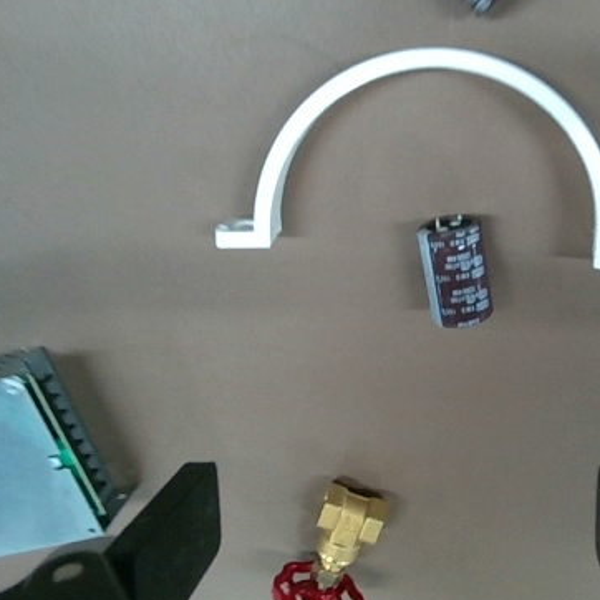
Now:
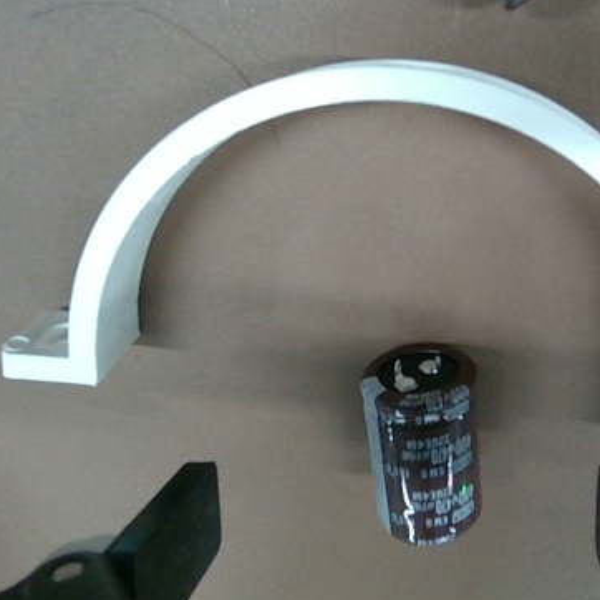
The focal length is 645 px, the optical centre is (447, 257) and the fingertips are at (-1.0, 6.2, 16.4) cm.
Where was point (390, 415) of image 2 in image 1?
[436, 242]
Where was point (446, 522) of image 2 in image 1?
[473, 310]
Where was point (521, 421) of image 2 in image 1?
[513, 260]
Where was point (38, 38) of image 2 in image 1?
[227, 59]
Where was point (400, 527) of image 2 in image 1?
[447, 317]
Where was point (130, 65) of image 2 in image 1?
[278, 69]
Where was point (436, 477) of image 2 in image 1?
[465, 279]
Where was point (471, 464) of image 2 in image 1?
[484, 274]
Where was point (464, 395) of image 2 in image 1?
[476, 229]
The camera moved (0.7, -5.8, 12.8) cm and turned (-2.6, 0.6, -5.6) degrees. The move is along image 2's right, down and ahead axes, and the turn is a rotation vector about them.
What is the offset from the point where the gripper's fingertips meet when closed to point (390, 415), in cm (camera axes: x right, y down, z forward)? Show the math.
In image 1: (436, 242)
Lens distortion: small
Corrected for the turn = (436, 242) rotated by (2.6, -0.6, 5.6) degrees = (432, 211)
Parallax in y = 211 - 415 = -204 px
Pixels from centre = 211 - 257 = -46 px
Depth = (focal length * move down - pixels from centre * move ahead) / parallax = (645 * (-5.8) - (-46) * 12.8) / (-204) = (-3741 - (-588.8)) / (-204) = -3152.2 / (-204) = 15.5 cm
Right of the camera = (x - centre x) * depth / focal length = (390 - 447) * 15.5 / 645 = -1.4 cm
Down from the camera = (y - centre y) * depth / focal length = (415 - 257) * 15.5 / 645 = 3.8 cm
Offset = (right, down, depth) - fingertips = (-1.4, 3.8, 15.5) - (-1.0, 6.2, 16.4) = (-0.4, -2.4, -0.9) cm
If I closed now, would that point be between the fingertips? no
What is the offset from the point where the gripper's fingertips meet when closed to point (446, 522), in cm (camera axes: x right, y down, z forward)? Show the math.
In image 1: (473, 310)
Lens distortion: small
Corrected for the turn = (473, 310) rotated by (2.6, -0.6, 5.6) degrees = (462, 283)
Parallax in y = 283 - 522 = -239 px
Pixels from centre = 283 - 257 = 26 px
Depth = (focal length * move down - pixels from centre * move ahead) / parallax = (645 * (-5.8) - 26 * 12.8) / (-239) = (-3741 - 332.8) / (-239) = -4073.8 / (-239) = 17.0 cm
Right of the camera = (x - centre x) * depth / focal length = (446 - 447) * 17.0 / 645 = 0.0 cm
Down from the camera = (y - centre y) * depth / focal length = (522 - 257) * 17.0 / 645 = 7.0 cm
Offset = (right, down, depth) - fingertips = (0.0, 7.0, 17.0) - (-1.0, 6.2, 16.4) = (1.0, 0.8, 0.6) cm
If I closed now, would that point be between the fingertips? maybe
